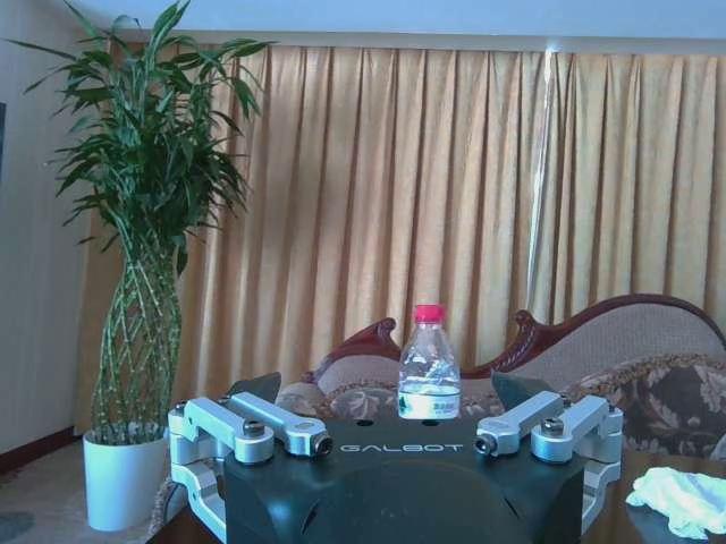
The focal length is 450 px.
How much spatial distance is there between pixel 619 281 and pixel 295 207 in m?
1.785

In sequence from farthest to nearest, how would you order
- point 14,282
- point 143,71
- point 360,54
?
point 360,54, point 14,282, point 143,71

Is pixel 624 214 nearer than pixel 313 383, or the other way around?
pixel 313 383

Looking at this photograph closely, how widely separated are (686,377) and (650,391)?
0.128m

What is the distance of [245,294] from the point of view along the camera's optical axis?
2.488 m

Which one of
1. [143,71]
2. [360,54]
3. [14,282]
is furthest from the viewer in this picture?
[360,54]

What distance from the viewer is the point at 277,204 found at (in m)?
2.505

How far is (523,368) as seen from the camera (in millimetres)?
1813

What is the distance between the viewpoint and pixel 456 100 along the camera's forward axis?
2.426 m

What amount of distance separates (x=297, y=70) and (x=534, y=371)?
2.014 m

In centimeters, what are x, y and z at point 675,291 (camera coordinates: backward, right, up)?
(-228.8, 160.5, -7.2)

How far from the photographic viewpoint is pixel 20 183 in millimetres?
2122

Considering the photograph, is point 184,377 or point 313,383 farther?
point 184,377

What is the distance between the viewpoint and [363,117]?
97.36 inches

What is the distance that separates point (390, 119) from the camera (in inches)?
96.83

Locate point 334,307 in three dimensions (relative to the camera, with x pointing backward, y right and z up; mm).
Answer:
(-2467, -171, -165)

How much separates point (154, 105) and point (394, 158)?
1222mm

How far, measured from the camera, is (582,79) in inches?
93.73

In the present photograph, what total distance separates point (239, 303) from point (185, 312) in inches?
12.55

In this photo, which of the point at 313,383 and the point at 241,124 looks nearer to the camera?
the point at 313,383

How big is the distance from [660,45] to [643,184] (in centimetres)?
69.9

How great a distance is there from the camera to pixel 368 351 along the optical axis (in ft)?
6.152

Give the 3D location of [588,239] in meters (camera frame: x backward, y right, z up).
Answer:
(-2.357, 1.183, 0.203)
